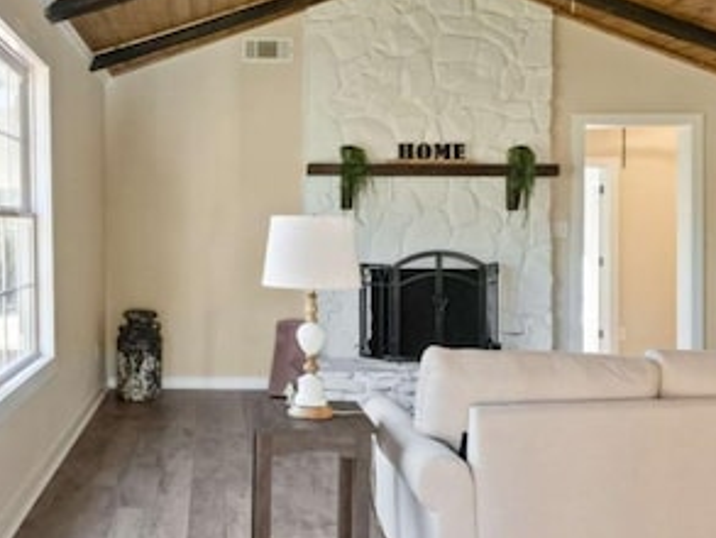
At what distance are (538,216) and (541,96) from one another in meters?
0.93

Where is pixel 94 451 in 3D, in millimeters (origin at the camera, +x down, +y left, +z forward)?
(1032, 1504, 4519)

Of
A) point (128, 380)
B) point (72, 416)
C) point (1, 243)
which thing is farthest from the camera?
point (128, 380)

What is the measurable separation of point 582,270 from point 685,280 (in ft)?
2.98

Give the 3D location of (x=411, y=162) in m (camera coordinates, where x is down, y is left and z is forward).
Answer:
(-0.83, -0.38, 6.41)

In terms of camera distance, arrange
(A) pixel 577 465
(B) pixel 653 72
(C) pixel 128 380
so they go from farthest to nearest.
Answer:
1. (B) pixel 653 72
2. (C) pixel 128 380
3. (A) pixel 577 465

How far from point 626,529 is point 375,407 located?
92 centimetres

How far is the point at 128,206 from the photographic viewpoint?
6.18 meters

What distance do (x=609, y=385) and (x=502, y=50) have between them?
444 cm

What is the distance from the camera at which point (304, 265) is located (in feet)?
8.89

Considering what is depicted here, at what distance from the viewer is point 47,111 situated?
4.14 metres

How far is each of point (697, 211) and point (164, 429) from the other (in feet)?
15.0

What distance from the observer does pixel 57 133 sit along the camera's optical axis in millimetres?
4371

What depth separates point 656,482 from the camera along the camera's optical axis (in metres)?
2.64

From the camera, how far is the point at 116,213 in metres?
6.17

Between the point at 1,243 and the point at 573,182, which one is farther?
the point at 573,182

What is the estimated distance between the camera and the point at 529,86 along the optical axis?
6.60 meters

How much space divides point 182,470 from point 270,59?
337 centimetres

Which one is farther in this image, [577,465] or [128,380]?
[128,380]

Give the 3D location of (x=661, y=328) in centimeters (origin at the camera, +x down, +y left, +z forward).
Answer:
(53, -277, 838)

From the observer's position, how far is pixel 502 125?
659 cm

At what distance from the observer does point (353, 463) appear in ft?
9.02
